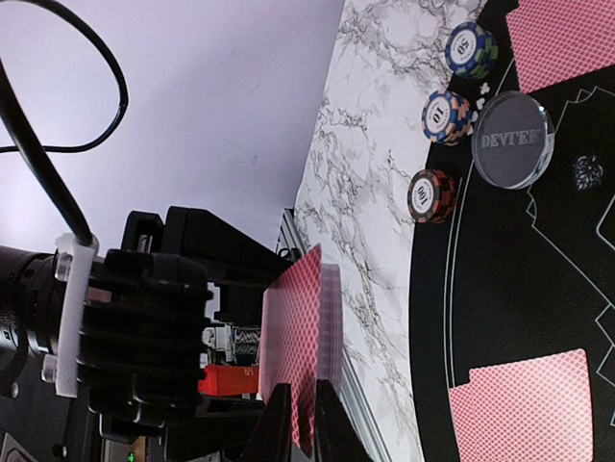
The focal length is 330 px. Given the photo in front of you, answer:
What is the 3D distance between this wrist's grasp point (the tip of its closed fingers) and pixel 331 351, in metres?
0.02

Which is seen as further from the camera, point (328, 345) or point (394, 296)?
point (394, 296)

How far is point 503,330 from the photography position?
16.9 centimetres

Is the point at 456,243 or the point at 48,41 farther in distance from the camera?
the point at 48,41

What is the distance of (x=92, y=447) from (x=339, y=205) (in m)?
5.07

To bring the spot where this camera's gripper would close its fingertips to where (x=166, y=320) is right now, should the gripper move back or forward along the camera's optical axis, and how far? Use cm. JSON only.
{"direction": "back", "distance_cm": 3.7}

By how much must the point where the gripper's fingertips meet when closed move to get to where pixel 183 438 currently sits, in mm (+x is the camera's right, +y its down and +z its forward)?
(-47, 32, 15)

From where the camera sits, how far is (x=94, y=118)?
499 millimetres

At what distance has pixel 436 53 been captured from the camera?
243mm

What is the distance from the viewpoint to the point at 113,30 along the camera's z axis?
0.42 meters

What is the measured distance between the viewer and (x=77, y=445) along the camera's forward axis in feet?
10.13

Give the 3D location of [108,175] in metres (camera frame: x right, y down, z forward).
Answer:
(-0.376, -0.104, 0.571)

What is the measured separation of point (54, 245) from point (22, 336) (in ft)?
2.28

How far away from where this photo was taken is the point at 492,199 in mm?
188

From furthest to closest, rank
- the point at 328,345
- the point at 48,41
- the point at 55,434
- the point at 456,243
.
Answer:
the point at 55,434 → the point at 48,41 → the point at 456,243 → the point at 328,345

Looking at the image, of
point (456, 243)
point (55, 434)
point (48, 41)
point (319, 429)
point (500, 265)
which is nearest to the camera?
point (319, 429)

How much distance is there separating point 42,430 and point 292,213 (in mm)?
4596

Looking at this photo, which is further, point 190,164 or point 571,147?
point 190,164

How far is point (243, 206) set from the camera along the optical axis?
26.75 inches

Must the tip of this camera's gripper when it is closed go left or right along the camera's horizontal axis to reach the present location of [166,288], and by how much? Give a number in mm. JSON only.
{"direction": "left", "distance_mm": 26}

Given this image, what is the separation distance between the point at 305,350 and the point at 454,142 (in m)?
0.19

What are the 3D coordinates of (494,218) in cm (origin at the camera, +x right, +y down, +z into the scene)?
(12.4, -0.7, 18.6)

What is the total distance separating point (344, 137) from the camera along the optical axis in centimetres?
42.6

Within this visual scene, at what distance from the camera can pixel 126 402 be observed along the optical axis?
0.05m

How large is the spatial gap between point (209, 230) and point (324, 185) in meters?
0.36

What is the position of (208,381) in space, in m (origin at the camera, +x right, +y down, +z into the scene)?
(-0.237, 0.396, 0.776)

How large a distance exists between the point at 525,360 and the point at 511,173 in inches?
4.29
